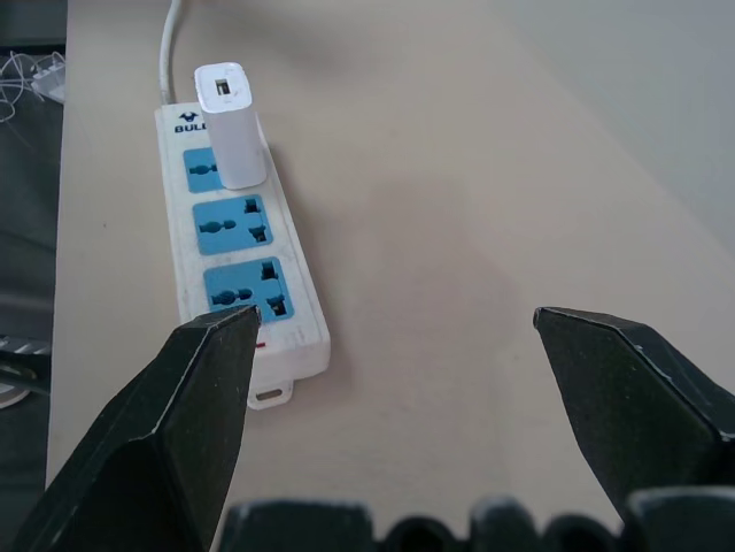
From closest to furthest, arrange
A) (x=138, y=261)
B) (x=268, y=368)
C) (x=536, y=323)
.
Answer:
1. (x=536, y=323)
2. (x=268, y=368)
3. (x=138, y=261)

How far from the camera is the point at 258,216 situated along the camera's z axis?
0.207 m

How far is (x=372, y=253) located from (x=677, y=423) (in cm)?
19.1

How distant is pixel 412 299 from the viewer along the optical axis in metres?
0.232

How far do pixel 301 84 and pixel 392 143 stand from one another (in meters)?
0.086

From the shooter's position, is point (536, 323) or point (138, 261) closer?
point (536, 323)

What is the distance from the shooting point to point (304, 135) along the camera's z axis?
29.6cm

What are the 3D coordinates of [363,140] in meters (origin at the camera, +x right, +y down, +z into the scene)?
(0.001, -0.089, 0.302)

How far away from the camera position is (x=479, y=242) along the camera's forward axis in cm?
26.1

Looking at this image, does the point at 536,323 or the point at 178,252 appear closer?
the point at 536,323

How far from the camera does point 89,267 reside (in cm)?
22.1

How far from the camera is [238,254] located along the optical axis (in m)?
0.194

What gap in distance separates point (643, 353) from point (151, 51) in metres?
0.371

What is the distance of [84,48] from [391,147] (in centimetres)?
23.4

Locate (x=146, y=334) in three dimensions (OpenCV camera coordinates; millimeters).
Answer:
(-98, 27, 206)

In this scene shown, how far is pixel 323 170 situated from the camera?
0.279m

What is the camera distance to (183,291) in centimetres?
18.1

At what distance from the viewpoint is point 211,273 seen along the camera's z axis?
0.185 meters

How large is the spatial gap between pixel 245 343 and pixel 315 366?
8.6 centimetres

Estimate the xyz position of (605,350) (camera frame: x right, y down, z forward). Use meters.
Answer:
(0.042, 0.013, 0.077)

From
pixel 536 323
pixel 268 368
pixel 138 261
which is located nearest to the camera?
pixel 536 323

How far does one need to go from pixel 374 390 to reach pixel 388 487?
4.0 cm

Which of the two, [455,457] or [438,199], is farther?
[438,199]
